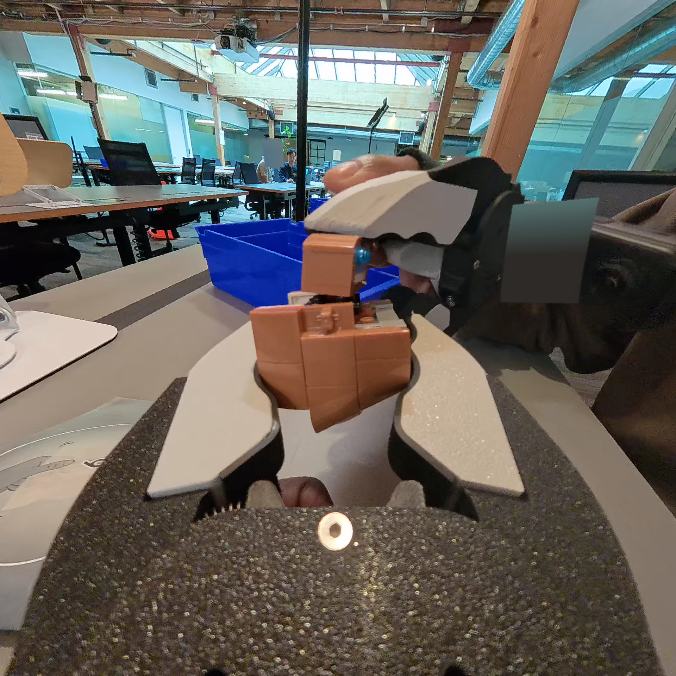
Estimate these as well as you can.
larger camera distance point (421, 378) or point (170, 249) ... point (170, 249)
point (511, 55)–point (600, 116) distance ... 2.6 m
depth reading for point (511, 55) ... 1.4 m
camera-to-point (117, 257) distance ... 3.1 m
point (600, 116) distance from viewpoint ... 2.9 m
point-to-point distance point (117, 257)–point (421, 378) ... 3.9 m
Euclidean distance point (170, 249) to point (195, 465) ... 3.3 m
